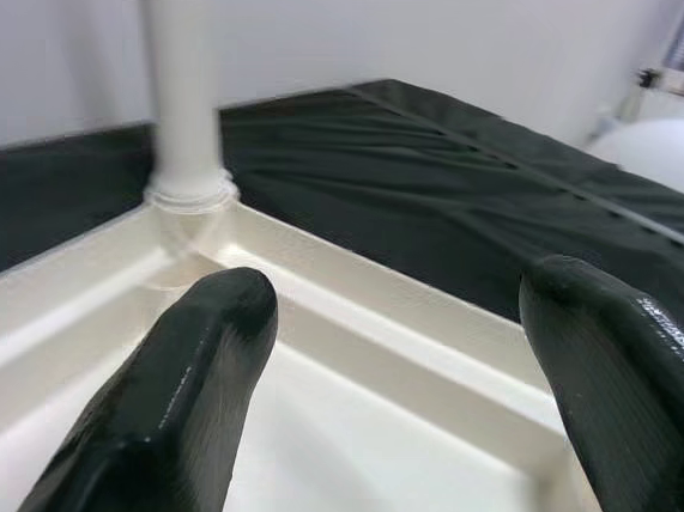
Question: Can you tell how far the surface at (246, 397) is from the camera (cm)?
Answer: 8.7 cm from the camera.

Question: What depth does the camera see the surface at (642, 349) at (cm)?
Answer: Looks like 6.3 cm.

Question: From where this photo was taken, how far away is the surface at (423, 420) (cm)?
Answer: About 22.7 cm.

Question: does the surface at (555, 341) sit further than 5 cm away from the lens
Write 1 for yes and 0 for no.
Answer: 1

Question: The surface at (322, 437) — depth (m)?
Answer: That's 0.220 m.

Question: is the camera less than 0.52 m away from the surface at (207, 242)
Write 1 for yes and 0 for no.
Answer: 1

